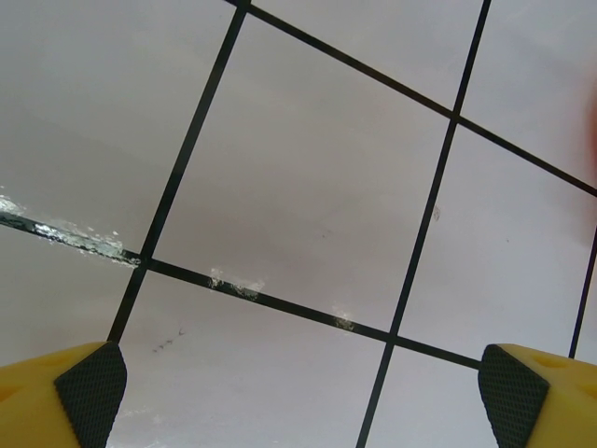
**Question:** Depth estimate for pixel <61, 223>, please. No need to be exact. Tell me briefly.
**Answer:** The depth is 12 centimetres.

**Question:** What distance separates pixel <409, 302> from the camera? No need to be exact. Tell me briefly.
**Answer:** It's about 15 centimetres away.

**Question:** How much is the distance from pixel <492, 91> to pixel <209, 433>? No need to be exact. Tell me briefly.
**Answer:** 19 centimetres

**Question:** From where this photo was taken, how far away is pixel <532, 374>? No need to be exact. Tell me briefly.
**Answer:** Looks like 7 centimetres.

